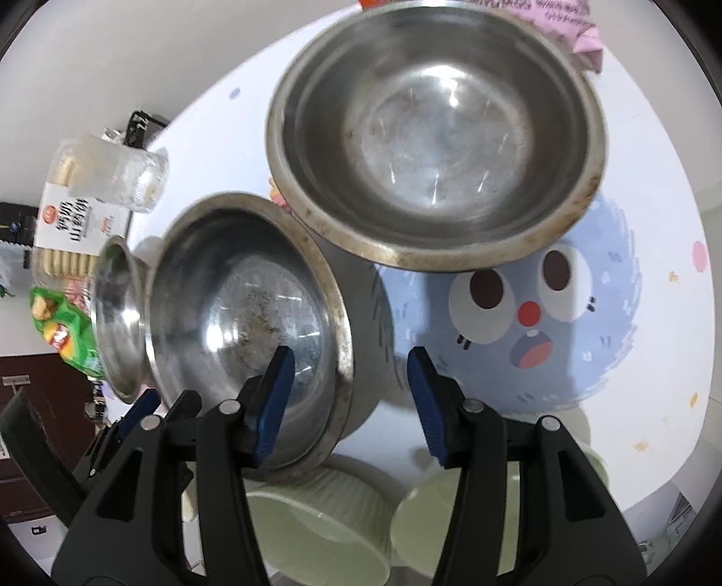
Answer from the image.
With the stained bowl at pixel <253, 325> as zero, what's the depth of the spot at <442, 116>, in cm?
That's about -4.6 cm.
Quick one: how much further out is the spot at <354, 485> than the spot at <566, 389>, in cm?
Close to 3.2 cm.
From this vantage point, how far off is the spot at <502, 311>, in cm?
Approximately 14.0 cm.
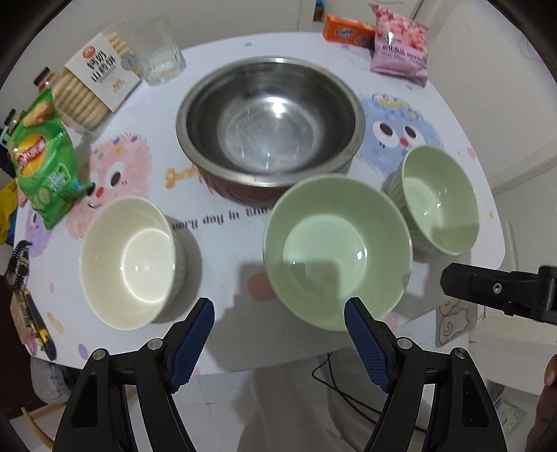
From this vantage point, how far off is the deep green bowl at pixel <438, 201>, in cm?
Approximately 21.2 cm.
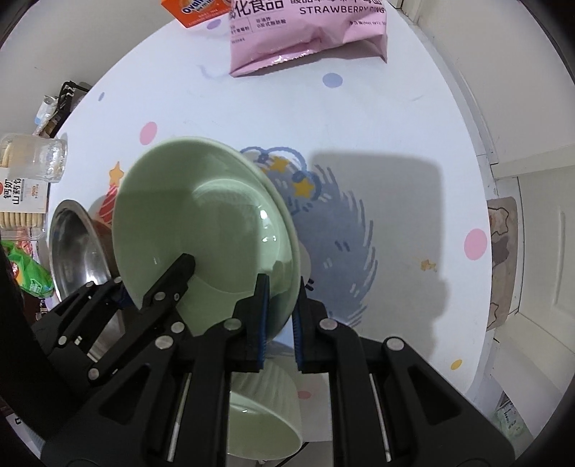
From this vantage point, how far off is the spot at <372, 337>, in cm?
Approximately 14.4 cm.
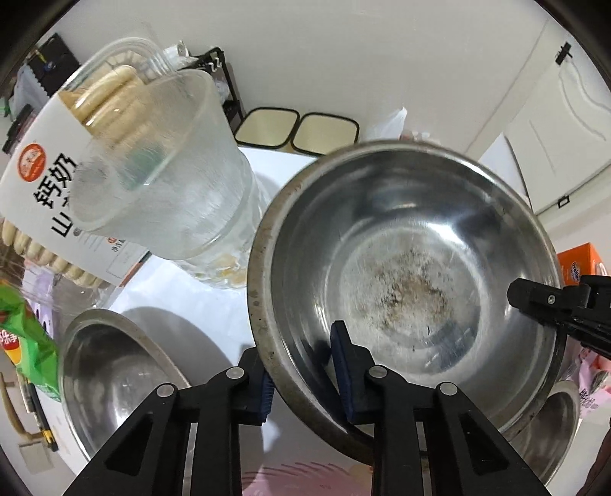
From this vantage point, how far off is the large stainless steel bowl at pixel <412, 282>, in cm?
Approximately 14.3 cm.
